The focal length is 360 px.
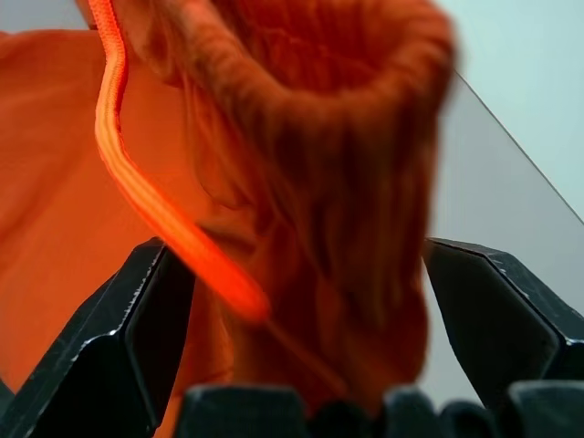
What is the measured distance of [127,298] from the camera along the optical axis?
66 mm

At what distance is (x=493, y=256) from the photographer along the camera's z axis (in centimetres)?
7.7

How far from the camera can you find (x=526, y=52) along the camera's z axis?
0.386 metres

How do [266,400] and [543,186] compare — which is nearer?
[266,400]

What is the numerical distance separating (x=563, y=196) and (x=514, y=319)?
0.370 m

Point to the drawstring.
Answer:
(145, 192)

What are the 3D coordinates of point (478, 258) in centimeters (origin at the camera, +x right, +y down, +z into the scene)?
(4.2, 0.9, 7.8)

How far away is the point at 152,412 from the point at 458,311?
0.228 ft

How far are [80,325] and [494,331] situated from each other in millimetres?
79

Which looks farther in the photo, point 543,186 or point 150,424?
point 543,186

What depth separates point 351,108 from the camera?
0.101m

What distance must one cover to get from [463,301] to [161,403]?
6.9 centimetres

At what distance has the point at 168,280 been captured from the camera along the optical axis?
75 millimetres

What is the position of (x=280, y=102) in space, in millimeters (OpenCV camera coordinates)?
(-2, -31, 98)

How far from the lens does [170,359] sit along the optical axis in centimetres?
7.5

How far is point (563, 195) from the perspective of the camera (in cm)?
35.5

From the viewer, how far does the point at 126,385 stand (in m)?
0.063

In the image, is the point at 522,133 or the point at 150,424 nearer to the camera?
the point at 150,424
